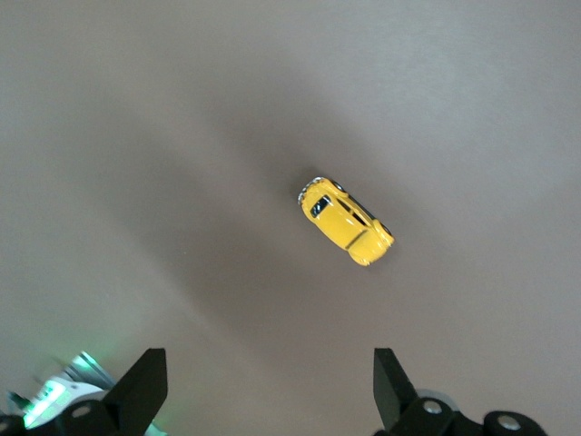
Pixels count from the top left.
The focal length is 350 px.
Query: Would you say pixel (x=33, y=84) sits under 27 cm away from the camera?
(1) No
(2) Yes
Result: 1
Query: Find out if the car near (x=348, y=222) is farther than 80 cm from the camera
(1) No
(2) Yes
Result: 1
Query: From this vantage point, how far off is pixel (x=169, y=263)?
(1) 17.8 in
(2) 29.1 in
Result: 1
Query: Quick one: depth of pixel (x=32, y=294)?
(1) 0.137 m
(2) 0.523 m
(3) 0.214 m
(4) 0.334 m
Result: 2
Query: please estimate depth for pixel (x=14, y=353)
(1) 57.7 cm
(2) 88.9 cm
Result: 1
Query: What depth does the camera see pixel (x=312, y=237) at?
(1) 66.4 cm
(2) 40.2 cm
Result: 2
